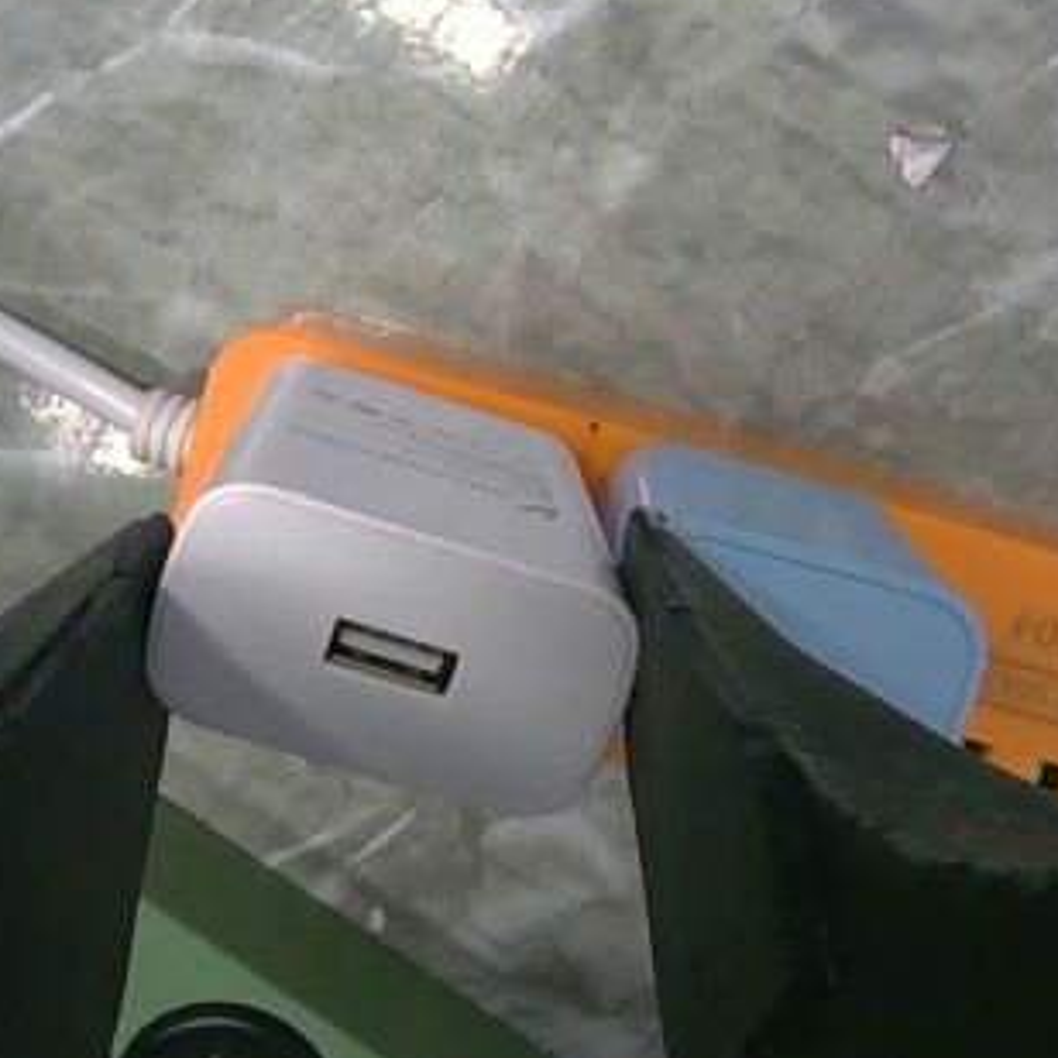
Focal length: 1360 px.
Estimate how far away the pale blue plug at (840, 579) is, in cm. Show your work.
Physical span ≈ 4.7 cm
Opposite edges: (666, 448), (982, 685)
Span in the image = √((982 - 666)² + (685 - 448)²) = 395 px
Depth = focal length × physical span / span in the image = 1360 × 4.7 / 395 = 16.2 cm
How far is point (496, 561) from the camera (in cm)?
12.9
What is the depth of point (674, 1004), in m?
0.113
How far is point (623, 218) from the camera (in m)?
0.219
